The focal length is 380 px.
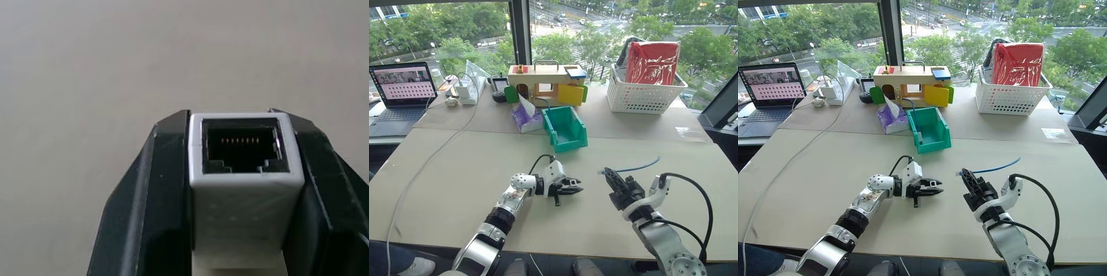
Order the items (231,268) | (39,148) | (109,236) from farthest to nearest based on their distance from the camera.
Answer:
1. (39,148)
2. (231,268)
3. (109,236)

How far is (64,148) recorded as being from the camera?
0.388 feet

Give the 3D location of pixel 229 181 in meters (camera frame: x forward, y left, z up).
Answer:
(0.068, -0.008, -0.008)

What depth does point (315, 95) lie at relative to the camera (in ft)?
0.446

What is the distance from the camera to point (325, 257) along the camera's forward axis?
2.40 inches

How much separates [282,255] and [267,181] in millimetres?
24

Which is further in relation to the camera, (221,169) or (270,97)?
(270,97)

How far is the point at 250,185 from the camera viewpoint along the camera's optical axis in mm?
68

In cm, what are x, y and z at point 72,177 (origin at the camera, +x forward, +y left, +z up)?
(11.1, 3.2, -1.1)

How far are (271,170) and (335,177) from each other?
11mm

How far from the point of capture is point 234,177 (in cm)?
6.8

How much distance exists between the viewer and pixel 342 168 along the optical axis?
0.221 feet

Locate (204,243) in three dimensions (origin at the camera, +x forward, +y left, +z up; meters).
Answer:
(0.081, -0.004, -0.022)

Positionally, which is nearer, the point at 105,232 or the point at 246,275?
the point at 105,232

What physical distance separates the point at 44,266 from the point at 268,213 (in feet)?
0.181

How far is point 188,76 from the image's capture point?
0.143 m

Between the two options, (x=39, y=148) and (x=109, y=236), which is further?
(x=39, y=148)

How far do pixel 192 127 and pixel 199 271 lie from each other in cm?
3.9

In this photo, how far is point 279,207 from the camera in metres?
0.071

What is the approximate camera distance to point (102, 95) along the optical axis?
0.135 m

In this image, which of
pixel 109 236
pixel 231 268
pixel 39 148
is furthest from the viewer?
pixel 39 148

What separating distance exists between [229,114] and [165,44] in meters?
0.088

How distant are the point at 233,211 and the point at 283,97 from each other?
0.074 metres
